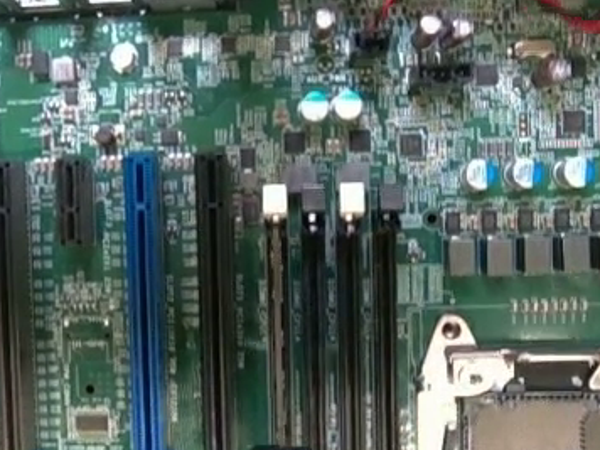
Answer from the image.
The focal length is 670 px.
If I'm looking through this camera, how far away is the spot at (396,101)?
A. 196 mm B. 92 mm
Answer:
A
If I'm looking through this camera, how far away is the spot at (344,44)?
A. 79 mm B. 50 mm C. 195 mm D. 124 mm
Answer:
C
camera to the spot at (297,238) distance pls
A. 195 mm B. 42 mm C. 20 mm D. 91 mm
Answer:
A
